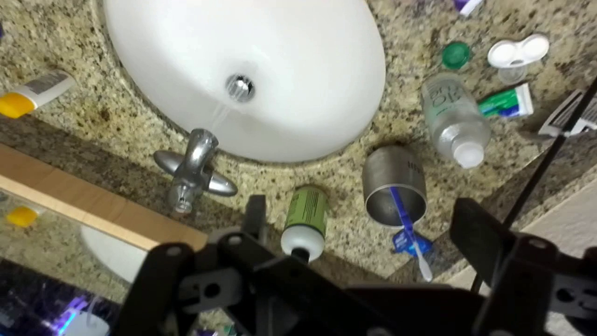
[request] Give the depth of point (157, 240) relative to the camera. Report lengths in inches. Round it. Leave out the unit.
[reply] 21
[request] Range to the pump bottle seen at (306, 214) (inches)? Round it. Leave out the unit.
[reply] 21
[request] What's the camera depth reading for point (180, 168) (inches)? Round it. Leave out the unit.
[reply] 23
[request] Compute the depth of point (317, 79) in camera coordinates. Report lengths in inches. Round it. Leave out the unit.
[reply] 19
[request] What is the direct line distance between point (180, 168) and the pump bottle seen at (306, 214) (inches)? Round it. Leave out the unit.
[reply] 9
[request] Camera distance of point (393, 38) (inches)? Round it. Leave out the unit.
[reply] 17
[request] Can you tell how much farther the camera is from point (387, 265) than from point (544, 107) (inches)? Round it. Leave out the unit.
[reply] 9
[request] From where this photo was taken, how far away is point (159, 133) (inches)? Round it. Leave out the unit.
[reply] 23
